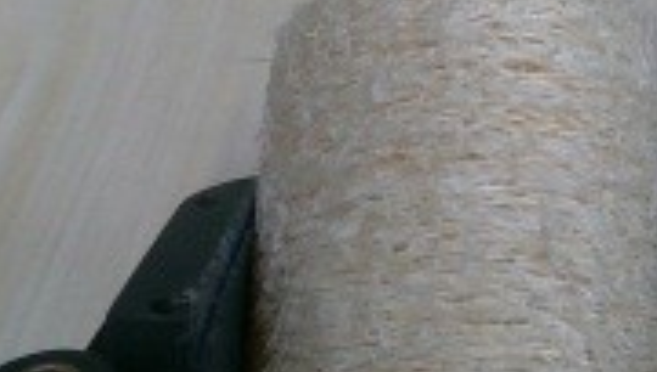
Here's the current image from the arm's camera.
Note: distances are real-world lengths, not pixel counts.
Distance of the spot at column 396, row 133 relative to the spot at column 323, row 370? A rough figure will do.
It comes to 0.02 meters.
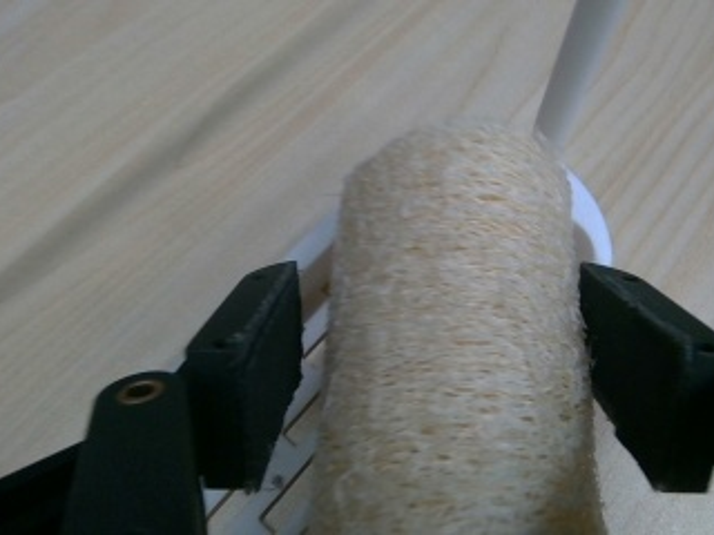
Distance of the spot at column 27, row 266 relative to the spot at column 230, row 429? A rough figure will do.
It comes to 0.11 meters.
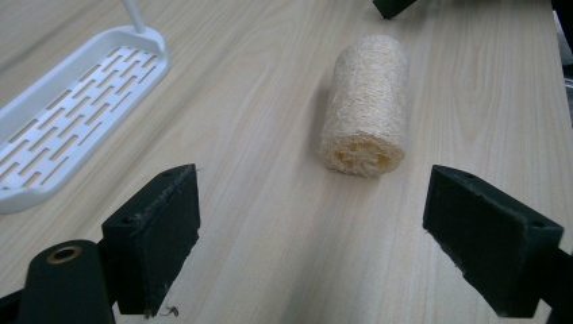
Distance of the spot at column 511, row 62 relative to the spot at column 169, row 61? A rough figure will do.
It comes to 0.28 meters.
